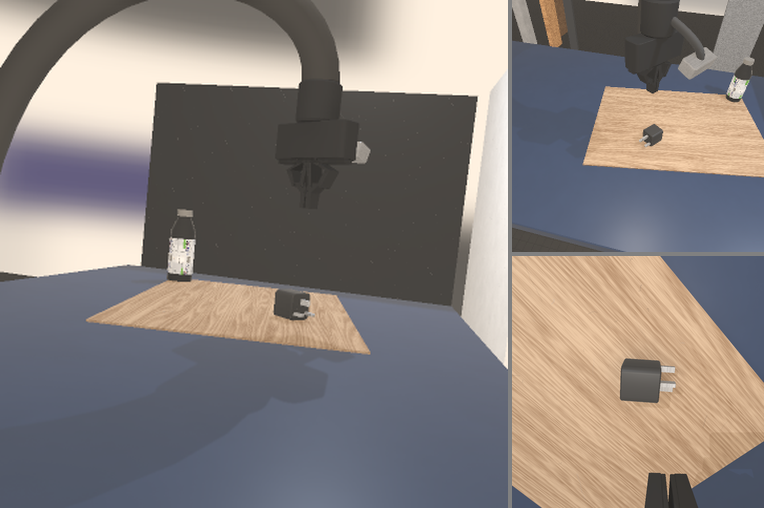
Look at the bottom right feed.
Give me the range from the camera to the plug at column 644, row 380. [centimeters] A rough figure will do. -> 22 cm.
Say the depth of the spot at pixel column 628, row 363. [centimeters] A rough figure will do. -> 22 cm.
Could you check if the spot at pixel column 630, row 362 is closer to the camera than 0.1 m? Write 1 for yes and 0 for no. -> 0
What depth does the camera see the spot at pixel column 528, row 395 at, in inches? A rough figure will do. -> 11 in.
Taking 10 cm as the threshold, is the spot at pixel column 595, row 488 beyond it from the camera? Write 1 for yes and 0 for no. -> 1
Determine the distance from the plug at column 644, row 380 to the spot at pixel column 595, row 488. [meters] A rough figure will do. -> 0.19 m.
